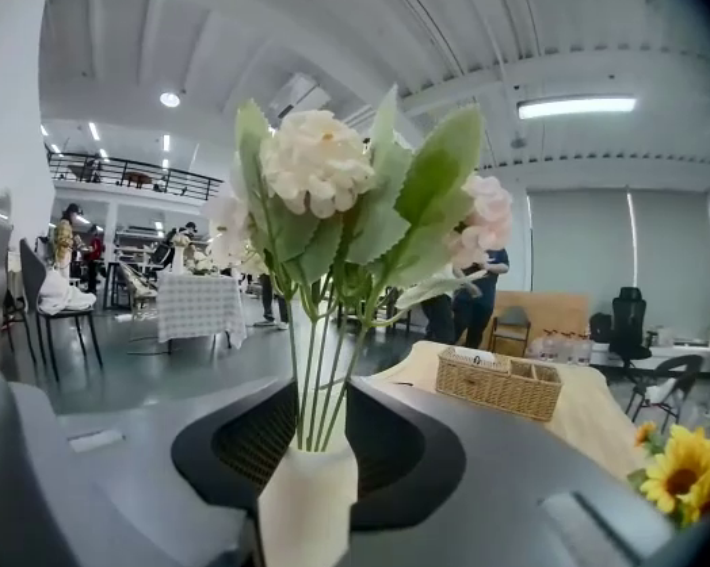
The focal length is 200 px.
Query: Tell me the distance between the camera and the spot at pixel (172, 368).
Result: 3.6 ft
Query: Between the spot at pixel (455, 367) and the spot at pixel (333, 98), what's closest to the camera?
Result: the spot at pixel (455, 367)
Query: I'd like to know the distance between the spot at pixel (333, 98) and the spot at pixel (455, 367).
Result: 20.9 ft
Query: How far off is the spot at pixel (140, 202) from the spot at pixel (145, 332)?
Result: 15.9 ft
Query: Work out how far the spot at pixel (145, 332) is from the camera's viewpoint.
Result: 4.9 ft
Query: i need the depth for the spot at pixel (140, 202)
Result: 11.4 ft
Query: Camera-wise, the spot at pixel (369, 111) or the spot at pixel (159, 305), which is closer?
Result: the spot at pixel (159, 305)
